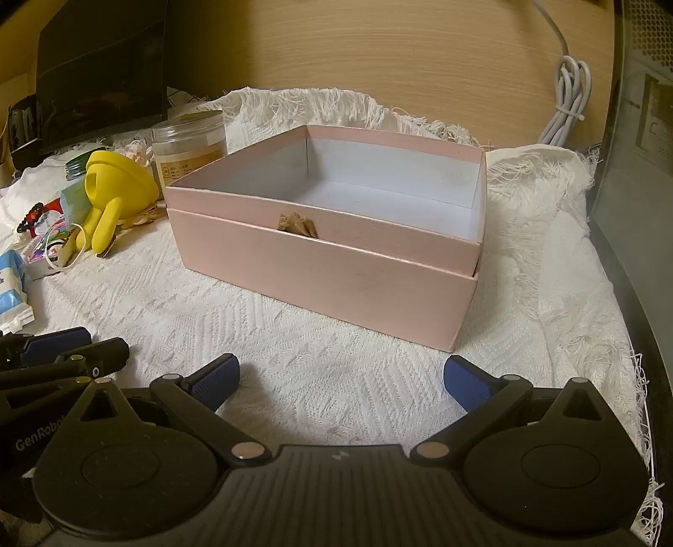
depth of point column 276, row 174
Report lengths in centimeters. The depth is 29.5 cm.
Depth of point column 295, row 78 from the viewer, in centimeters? Point column 295, row 78 sits about 38.5 cm away.
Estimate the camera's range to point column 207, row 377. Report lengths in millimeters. That's 104 mm.
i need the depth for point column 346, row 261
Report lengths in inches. 6.0 in, roughly.
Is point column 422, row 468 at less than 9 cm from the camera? Yes.
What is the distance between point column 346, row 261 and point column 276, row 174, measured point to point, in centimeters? About 18.6 cm apart.
